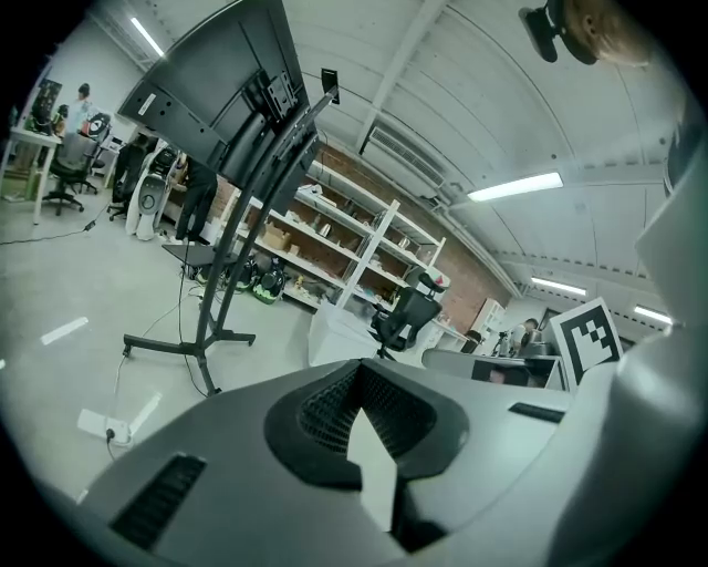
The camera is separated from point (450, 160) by 1.97 meters.
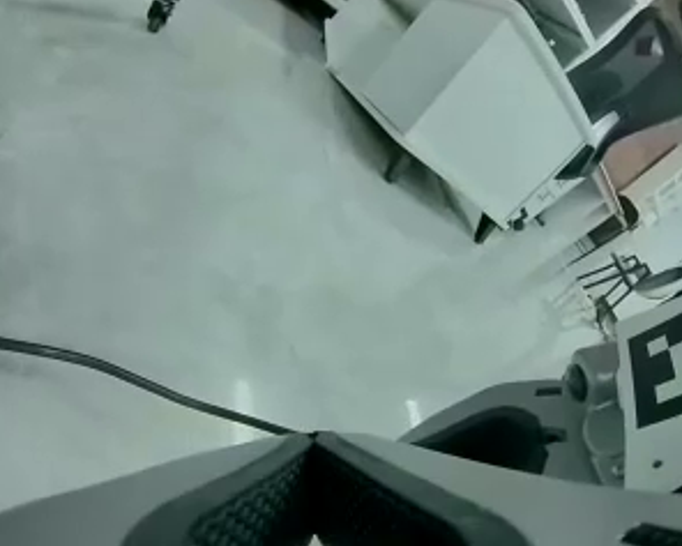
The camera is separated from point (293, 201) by 0.45 meters.
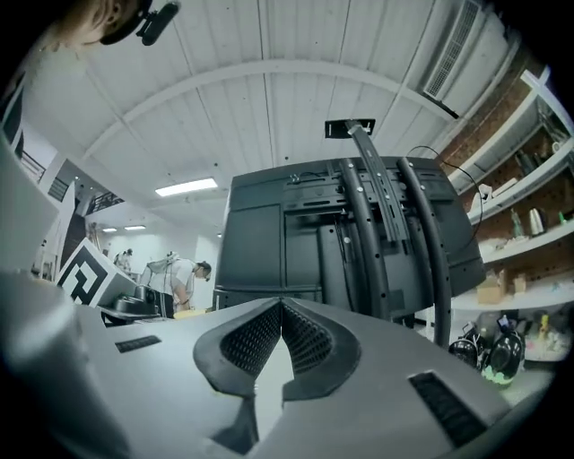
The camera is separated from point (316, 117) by 1.40 meters.
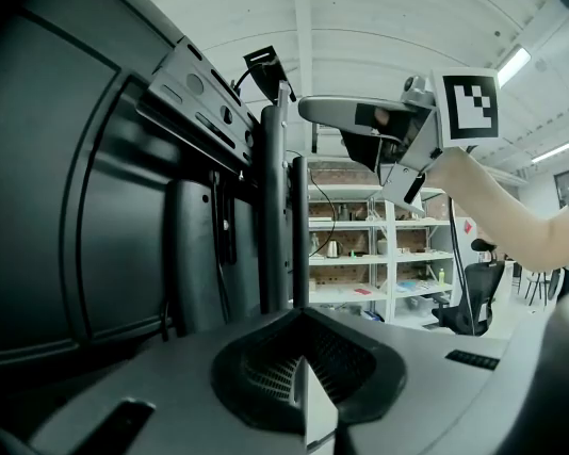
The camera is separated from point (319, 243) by 2.33 meters.
